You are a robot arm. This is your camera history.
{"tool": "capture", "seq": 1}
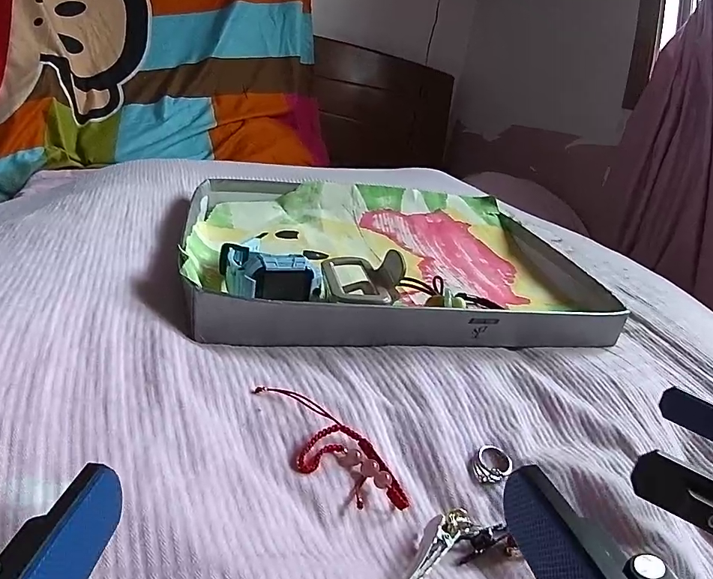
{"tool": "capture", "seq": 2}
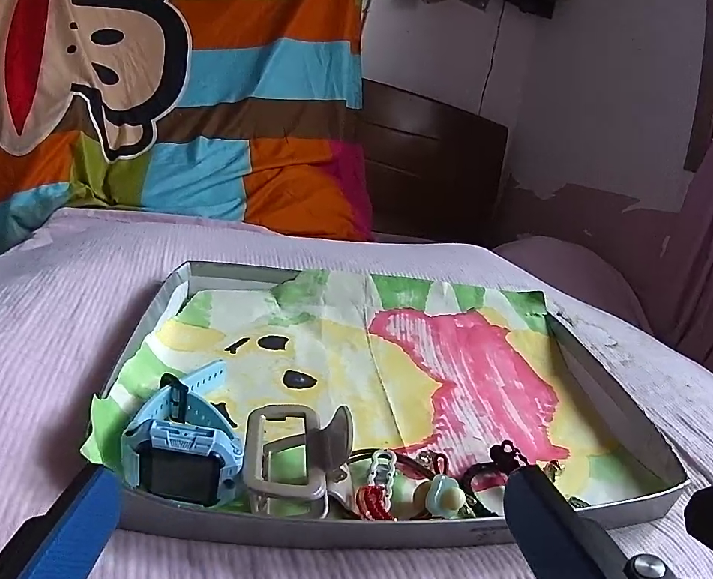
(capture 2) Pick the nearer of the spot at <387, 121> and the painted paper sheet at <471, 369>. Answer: The painted paper sheet at <471, 369>
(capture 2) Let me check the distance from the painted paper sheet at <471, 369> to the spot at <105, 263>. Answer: Approx. 0.315m
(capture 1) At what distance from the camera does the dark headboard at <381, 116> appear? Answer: Approx. 1.729m
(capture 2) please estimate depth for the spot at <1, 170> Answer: Approx. 0.893m
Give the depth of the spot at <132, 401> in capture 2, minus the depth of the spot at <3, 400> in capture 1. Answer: 0.093m
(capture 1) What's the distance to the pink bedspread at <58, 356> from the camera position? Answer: Approx. 0.168m
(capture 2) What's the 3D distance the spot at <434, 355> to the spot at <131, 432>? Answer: Approx. 0.248m
